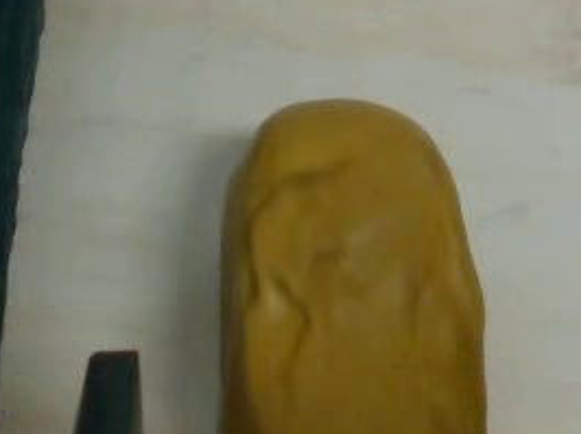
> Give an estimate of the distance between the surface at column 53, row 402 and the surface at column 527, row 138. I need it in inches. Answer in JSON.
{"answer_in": 5.0}
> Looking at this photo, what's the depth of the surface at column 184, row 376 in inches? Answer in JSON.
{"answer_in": 11.5}
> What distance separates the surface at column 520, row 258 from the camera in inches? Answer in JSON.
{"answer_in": 12.2}
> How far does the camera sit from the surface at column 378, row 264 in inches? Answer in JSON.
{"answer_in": 10.0}
